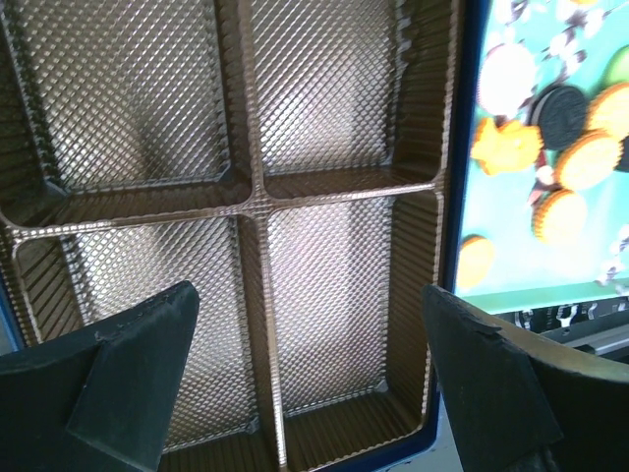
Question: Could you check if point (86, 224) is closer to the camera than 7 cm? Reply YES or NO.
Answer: NO.

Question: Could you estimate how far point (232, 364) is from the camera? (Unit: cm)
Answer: 25.0 cm.

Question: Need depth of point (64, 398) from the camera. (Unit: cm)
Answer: 7.0 cm.

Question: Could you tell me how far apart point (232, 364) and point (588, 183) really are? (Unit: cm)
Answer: 31.1 cm.

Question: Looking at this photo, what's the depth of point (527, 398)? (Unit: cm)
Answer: 7.6 cm.

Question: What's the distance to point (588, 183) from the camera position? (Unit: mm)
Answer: 310 mm.

